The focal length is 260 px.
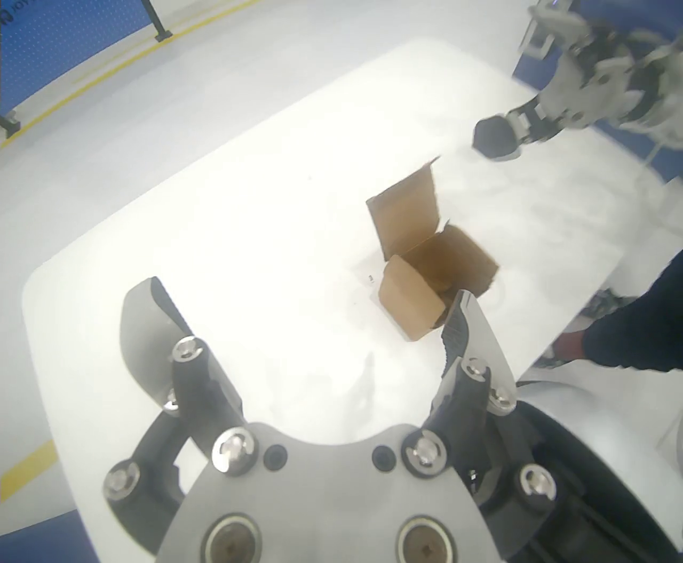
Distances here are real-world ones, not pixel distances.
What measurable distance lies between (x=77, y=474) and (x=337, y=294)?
1.374 feet

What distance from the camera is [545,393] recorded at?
1.972 feet

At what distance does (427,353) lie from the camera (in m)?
0.315

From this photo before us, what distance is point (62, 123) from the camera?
5.865 feet

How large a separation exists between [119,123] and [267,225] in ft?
6.944

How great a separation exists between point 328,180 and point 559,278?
0.371 m

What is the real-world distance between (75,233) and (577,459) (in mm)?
2283

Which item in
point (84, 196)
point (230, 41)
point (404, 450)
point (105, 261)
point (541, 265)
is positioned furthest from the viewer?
point (230, 41)

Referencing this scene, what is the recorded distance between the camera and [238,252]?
39.8 cm

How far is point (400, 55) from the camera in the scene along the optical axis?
537 millimetres

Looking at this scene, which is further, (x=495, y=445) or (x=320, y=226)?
(x=320, y=226)

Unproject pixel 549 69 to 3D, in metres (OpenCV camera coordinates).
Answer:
(0.458, -0.445, 0.482)

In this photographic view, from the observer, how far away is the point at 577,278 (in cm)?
33.2

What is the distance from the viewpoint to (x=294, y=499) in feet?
0.161

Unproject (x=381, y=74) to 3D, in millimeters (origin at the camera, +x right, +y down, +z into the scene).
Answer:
(104, -435, 519)

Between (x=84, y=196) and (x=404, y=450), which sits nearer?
(x=404, y=450)

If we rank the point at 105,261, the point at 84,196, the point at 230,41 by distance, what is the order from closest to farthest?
the point at 105,261, the point at 84,196, the point at 230,41

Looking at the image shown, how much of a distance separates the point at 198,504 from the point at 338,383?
27.8 centimetres

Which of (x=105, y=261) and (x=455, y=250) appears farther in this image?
(x=105, y=261)

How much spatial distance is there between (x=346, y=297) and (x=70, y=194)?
6.751ft

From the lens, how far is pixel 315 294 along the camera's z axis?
0.359m

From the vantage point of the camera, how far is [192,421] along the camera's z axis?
65 mm

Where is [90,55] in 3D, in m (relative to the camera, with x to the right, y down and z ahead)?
(-2.012, -1.883, 1.864)
